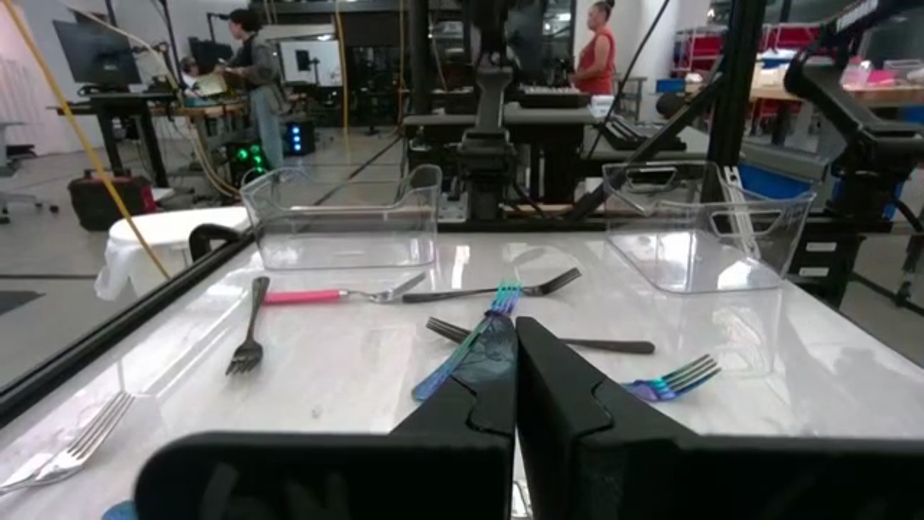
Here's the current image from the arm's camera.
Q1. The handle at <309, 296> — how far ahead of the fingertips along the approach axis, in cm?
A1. 37.6

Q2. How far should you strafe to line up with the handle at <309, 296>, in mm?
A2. 184 to the left

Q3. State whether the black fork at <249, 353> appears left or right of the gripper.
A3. left

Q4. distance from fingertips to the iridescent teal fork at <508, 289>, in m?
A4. 0.424

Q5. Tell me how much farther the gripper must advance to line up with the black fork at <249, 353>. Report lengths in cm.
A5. 26.2

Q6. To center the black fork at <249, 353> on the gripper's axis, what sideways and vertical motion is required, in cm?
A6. 20.2 to the left and 15.8 down

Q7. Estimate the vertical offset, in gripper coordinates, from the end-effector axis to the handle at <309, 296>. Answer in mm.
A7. 154 down

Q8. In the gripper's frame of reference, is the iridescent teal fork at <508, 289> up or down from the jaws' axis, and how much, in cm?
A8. 15.3 down

